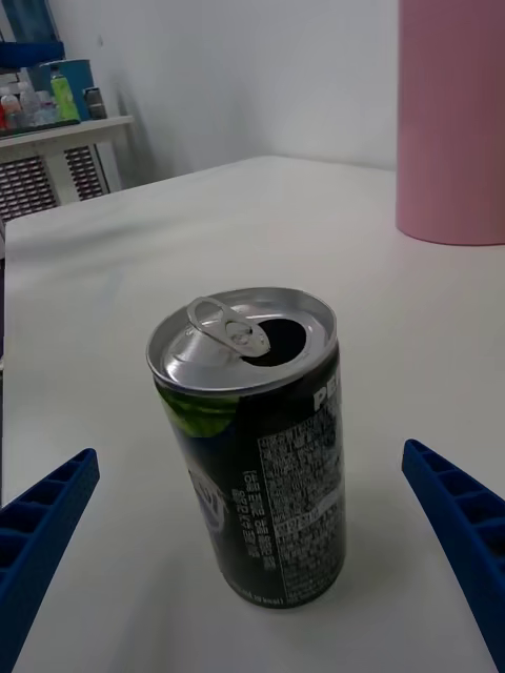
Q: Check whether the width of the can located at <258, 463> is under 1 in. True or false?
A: false
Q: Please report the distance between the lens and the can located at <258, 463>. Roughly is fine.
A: Estimated at 0.10 m.
